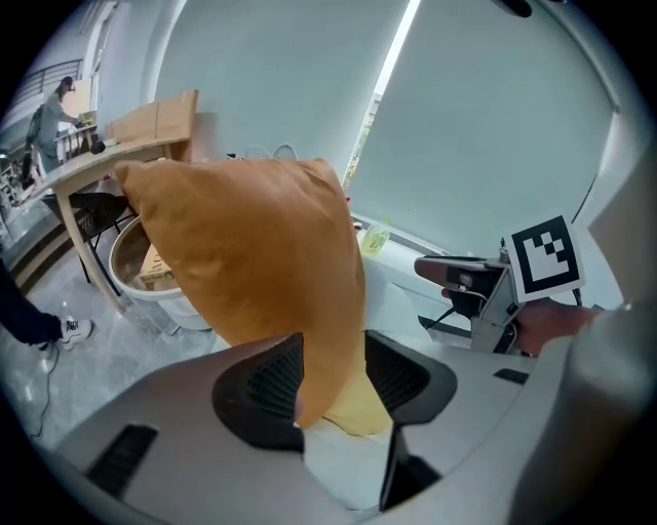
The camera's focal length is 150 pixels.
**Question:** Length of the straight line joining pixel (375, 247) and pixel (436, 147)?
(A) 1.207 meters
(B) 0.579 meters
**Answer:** B

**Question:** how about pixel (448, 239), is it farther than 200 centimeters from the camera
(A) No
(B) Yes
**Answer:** A

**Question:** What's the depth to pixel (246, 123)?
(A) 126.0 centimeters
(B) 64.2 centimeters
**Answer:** B

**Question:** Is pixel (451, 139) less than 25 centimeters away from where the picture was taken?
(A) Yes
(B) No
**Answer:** B

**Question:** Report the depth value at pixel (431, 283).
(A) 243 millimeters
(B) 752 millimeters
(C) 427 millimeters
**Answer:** B

